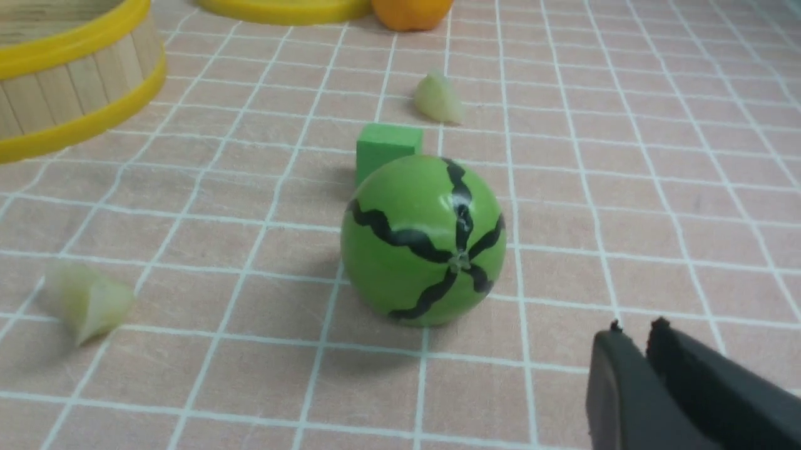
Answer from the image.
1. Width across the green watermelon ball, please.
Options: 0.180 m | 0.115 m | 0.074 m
0.074 m
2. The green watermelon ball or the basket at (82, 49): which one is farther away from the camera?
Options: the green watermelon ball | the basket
the basket
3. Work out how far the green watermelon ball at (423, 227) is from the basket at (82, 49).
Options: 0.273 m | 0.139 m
0.273 m
